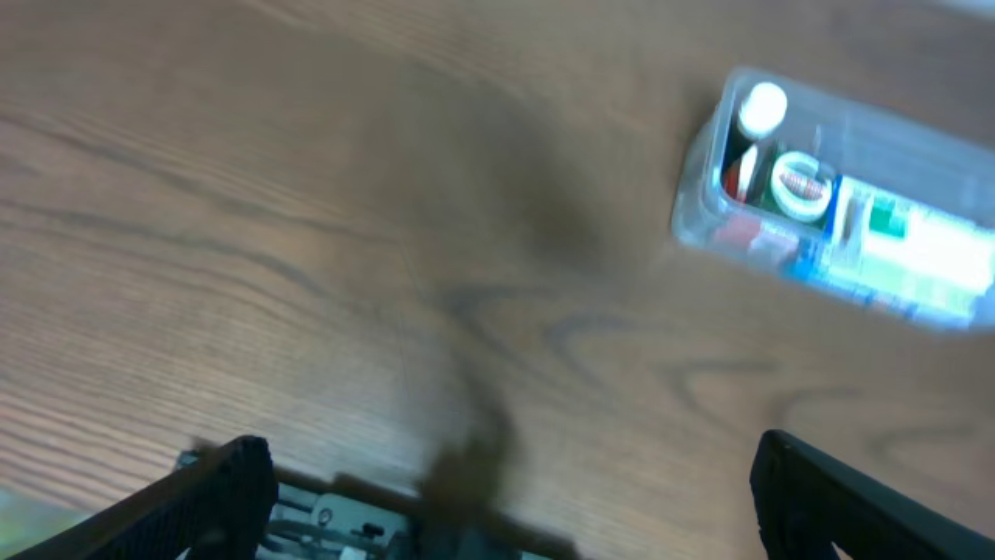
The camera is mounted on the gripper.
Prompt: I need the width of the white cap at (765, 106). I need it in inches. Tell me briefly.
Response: Approximately 1.2 inches.

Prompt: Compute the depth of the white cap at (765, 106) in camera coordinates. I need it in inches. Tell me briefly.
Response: Its depth is about 15.4 inches.

